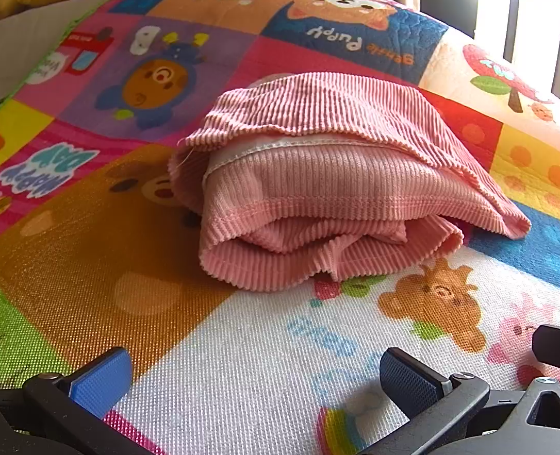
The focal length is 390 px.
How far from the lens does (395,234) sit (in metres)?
0.213

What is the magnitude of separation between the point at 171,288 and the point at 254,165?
0.074m

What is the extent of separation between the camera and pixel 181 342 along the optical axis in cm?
15.9

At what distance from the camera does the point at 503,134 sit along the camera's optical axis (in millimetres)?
327

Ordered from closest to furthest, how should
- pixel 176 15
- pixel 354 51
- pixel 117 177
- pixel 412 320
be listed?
pixel 412 320
pixel 117 177
pixel 354 51
pixel 176 15

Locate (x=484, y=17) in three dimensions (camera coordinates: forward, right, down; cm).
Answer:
(276.6, 187.4, -193.7)

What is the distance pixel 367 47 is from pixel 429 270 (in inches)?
11.49

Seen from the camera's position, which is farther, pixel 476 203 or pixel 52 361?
pixel 476 203

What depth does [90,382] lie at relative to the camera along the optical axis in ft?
0.330

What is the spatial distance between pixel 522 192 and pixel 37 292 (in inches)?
14.60

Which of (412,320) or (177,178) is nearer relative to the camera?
(412,320)

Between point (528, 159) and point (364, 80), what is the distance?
0.579ft

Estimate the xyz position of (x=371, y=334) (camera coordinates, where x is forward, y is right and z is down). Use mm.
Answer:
(168, 42, 48)

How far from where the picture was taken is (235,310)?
0.581 ft

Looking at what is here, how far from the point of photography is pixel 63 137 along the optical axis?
15.63 inches

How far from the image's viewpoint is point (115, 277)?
18.8 cm

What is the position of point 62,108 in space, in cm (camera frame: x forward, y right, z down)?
(43.0, -27.9, -16.2)

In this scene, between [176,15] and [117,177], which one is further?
[176,15]

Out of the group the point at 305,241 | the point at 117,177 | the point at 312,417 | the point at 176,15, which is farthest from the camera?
the point at 176,15

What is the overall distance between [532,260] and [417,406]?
0.570 feet

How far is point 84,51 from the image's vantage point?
1.548 feet

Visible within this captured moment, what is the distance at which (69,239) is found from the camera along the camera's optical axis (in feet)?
0.698

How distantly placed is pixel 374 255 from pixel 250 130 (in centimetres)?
9.7
